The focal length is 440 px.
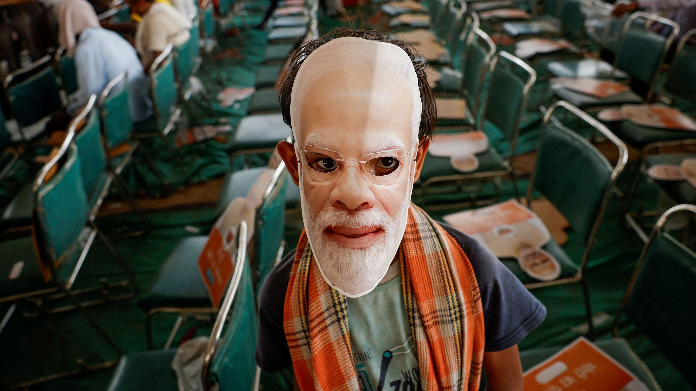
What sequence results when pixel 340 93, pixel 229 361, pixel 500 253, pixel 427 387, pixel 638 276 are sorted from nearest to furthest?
1. pixel 340 93
2. pixel 427 387
3. pixel 229 361
4. pixel 638 276
5. pixel 500 253

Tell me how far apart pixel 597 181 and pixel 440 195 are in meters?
1.28

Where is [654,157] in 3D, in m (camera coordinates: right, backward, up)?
(1.36, -1.96, 0.17)

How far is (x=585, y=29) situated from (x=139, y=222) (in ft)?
13.2

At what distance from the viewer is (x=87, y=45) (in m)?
2.56

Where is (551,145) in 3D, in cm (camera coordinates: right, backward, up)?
(76, -165, 19)

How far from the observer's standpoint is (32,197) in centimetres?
204

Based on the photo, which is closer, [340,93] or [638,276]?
[340,93]

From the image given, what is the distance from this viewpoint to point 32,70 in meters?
2.78

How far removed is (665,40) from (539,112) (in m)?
1.13

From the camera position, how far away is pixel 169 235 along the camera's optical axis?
2488 mm

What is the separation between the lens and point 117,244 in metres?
2.43

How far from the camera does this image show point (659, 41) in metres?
2.42

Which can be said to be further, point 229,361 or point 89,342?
point 89,342

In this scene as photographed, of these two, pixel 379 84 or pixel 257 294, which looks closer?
pixel 379 84

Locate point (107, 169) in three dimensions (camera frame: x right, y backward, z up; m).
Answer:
(-1.17, -2.17, 0.13)

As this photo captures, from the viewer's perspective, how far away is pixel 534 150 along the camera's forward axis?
9.98ft

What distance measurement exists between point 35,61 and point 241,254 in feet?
16.6

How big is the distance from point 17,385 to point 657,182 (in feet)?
8.85

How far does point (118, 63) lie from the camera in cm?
267

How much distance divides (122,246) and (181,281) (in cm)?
115

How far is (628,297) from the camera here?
4.01 ft

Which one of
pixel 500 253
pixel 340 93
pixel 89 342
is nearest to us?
pixel 340 93
